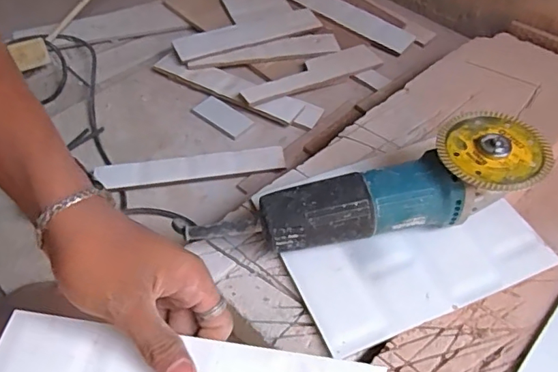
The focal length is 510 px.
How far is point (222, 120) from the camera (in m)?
0.73
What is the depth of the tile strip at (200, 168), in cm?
66.4
